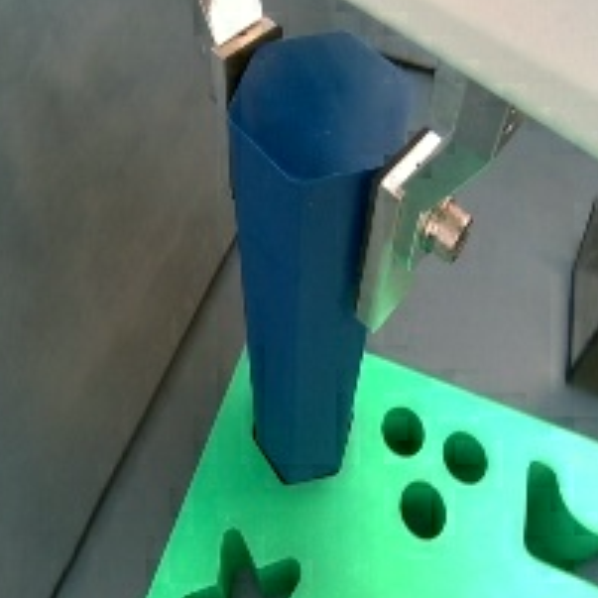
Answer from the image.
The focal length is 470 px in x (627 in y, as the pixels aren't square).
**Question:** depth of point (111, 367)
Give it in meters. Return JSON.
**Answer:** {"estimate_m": 0.279}

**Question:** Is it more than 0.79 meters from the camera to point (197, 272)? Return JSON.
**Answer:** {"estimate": false}

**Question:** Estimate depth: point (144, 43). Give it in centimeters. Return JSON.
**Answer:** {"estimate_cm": 33.1}

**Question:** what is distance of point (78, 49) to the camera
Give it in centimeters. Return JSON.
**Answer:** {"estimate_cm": 29.5}

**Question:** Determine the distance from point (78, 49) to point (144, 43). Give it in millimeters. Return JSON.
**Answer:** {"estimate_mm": 50}

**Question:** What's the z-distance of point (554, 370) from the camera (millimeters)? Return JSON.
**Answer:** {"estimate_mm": 317}

